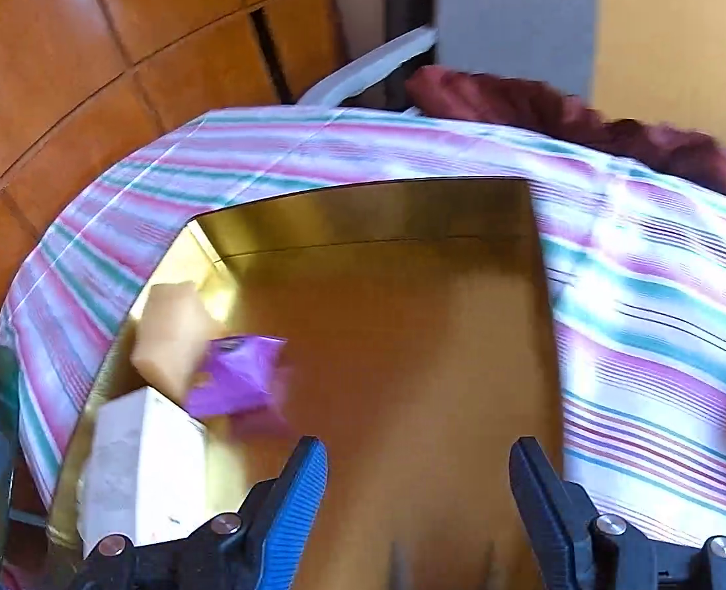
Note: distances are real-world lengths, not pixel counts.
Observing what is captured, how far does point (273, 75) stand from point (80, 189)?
0.66 metres

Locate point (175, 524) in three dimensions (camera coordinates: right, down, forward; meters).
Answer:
(-0.102, 0.114, 0.171)

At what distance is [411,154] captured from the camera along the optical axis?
0.39 meters

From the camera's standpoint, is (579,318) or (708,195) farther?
(708,195)

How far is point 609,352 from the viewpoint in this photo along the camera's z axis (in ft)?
0.67

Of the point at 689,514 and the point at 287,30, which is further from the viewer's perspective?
the point at 287,30

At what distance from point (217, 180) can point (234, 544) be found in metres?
0.49

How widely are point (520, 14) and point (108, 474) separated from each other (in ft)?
3.25

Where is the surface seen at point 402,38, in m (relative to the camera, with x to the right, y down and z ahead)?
(0.070, -0.606, 0.817)

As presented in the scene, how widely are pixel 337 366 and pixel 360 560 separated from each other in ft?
0.38

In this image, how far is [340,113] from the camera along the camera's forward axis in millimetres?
511

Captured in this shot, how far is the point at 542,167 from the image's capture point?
330mm

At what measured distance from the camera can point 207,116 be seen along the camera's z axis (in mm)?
707

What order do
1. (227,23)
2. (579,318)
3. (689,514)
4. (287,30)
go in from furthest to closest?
(287,30)
(227,23)
(579,318)
(689,514)

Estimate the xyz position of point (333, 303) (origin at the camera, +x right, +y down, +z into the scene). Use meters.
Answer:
(-0.021, 0.006, 0.285)

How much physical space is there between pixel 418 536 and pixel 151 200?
0.54m

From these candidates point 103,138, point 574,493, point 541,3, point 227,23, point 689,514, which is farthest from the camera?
point 227,23

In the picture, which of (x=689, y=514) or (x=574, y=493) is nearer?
(x=574, y=493)

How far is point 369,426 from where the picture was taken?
21.8 cm

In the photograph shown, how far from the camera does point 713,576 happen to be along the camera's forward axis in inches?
1.60

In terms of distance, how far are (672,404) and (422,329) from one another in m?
0.16

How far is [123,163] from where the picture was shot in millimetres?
712

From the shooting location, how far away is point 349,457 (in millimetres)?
209
